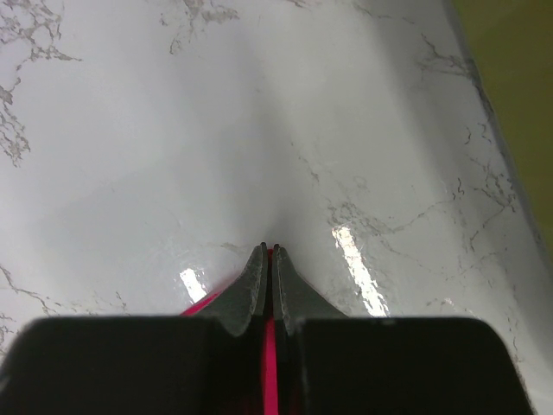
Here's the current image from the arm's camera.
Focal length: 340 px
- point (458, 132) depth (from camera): 14.5 centimetres
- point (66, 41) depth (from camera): 14.7 centimetres
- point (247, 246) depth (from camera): 15.4 centimetres
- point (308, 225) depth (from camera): 15.2 centimetres
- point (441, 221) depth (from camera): 15.0 centimetres
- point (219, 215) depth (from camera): 15.2 centimetres
